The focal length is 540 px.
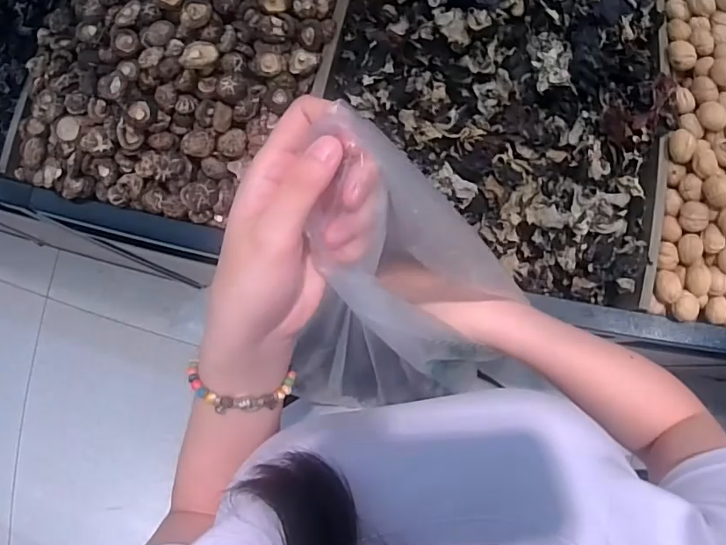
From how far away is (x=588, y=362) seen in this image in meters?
0.369

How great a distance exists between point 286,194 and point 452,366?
22.8 cm

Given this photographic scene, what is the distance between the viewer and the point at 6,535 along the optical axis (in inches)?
49.14

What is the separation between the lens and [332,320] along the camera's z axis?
1.171ft

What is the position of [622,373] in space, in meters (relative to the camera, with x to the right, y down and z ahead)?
(0.192, 0.079, 0.365)

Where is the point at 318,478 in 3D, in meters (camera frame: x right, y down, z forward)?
(-0.020, 0.097, 0.239)

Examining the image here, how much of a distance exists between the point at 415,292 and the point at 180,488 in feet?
0.733

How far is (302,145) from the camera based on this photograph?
0.796ft

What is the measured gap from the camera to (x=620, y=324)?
1.873 feet

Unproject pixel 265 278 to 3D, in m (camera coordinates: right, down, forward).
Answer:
(-0.044, 0.003, 0.241)

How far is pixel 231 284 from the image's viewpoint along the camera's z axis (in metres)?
0.245

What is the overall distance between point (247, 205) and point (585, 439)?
8.40 inches

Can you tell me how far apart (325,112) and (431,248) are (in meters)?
0.111

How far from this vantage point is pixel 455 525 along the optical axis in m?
0.216

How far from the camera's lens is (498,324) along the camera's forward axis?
373 mm

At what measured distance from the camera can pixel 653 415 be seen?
0.351m
